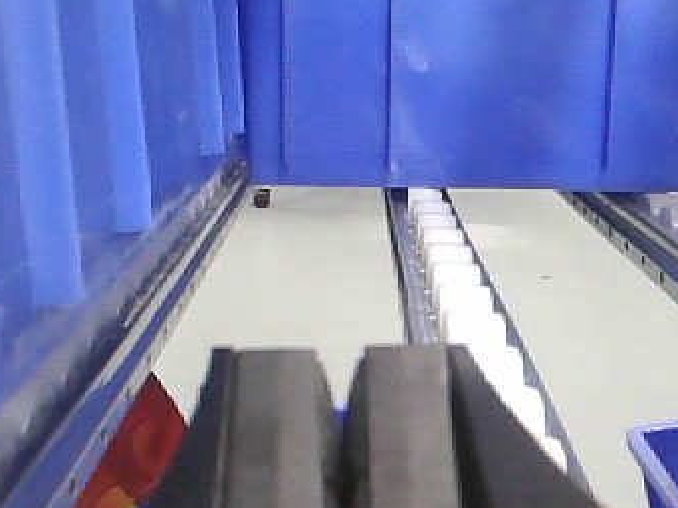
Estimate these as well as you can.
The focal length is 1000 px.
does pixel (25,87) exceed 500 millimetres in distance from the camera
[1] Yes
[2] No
2
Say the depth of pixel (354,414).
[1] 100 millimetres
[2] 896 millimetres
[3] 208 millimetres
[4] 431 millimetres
1
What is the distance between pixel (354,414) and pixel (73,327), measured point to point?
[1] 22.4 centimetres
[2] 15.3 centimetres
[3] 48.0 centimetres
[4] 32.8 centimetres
1
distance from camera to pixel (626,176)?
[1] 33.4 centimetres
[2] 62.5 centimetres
2
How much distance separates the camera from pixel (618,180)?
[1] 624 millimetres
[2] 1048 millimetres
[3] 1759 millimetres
1
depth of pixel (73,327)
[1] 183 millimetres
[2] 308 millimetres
2
